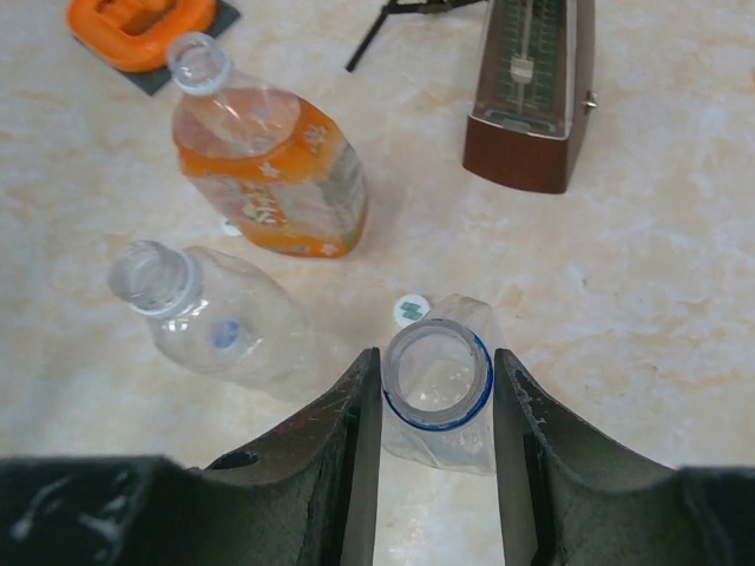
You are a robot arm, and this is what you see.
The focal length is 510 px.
- Of the white cap at x=404, y=309 or the squat orange bottle at x=268, y=158, which would a right-moving sweep hit last? Format: JSON
- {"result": "the white cap"}
- If this photo were flipped vertically, which side of the white cap at x=404, y=309 would the squat orange bottle at x=268, y=158 appear on, left or right? Format: JSON
- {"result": "left"}
